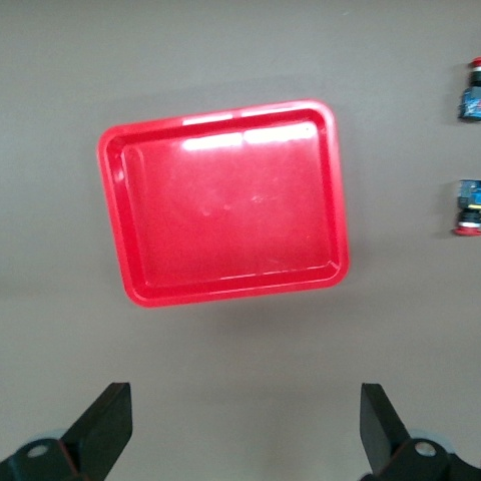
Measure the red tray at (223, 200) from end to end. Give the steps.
Real size ≈ 32.8 cm
Edges: (110, 219), (343, 190)
Apparent size = √((343 − 110)² + (219 − 190)²) = 235 px
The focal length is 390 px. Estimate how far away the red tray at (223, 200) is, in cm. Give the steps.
Distance from the camera = focal length × real size ÷ apparent size = 390 × 32.8 ÷ 235 = 54.4 cm
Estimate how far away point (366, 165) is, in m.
0.56
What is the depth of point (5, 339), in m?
0.61
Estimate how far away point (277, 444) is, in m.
0.64
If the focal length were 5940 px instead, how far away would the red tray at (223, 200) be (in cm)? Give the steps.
Distance from the camera = focal length × real size ÷ apparent size = 5940 × 32.8 ÷ 235 = 829.1 cm
